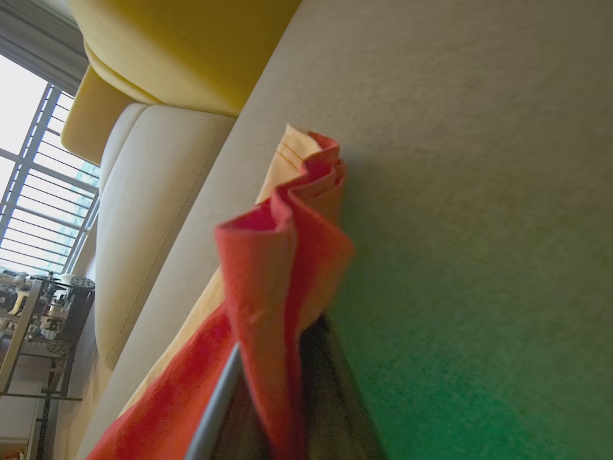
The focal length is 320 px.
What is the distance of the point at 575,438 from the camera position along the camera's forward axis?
3.54 inches

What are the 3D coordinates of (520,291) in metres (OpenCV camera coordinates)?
(0.072, 0.021, 0.111)

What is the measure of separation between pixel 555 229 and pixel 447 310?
0.045 meters

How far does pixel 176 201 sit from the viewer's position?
572 millimetres

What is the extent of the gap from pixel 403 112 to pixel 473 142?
0.046m

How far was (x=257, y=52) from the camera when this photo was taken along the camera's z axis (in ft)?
1.471

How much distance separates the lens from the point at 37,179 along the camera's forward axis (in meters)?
2.826

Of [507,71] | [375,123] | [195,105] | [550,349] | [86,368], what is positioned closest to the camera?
[550,349]

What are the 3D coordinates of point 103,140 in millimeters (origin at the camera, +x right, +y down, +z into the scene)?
(-1467, -647, 2174)

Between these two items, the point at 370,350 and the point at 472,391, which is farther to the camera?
the point at 370,350

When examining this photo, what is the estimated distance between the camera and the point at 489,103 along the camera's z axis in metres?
0.136

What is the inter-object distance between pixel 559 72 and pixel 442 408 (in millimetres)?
130

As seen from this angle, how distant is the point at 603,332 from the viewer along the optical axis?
9.3 cm

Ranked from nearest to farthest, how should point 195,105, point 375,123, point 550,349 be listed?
1. point 550,349
2. point 375,123
3. point 195,105

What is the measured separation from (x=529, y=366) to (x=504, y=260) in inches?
1.38

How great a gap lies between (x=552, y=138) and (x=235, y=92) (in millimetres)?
472

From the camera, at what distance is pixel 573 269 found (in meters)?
0.103

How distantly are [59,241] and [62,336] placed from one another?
1.279m

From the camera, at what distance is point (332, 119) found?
0.216 metres

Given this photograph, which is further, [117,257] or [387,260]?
[117,257]

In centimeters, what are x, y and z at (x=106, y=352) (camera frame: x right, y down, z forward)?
(-39.6, 24.4, 59.8)

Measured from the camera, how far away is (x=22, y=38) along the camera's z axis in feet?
7.576

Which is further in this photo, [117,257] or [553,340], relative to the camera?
[117,257]
